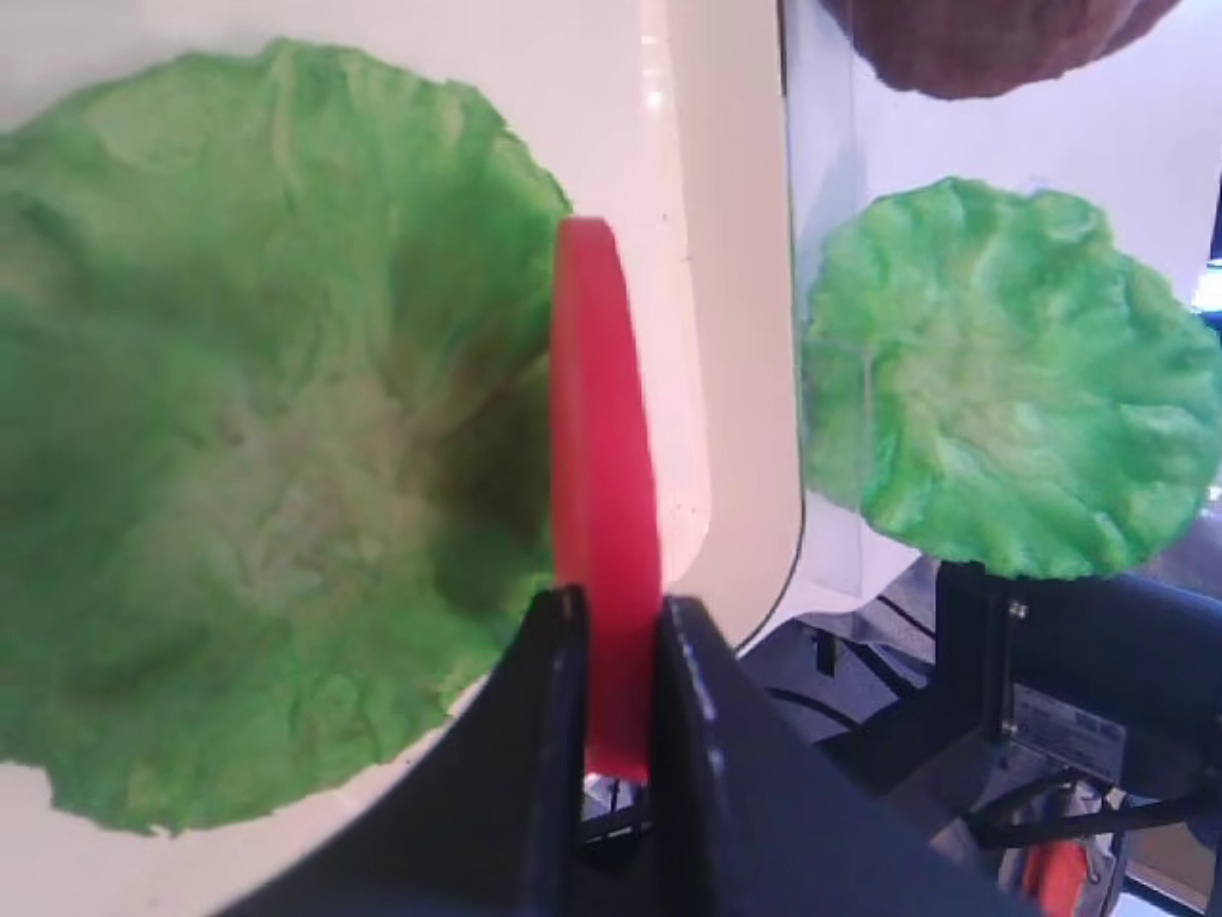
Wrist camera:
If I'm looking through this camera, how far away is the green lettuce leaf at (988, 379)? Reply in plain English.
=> It's 26.3 cm away.
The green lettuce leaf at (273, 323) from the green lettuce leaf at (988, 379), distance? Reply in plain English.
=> Close to 19.9 cm.
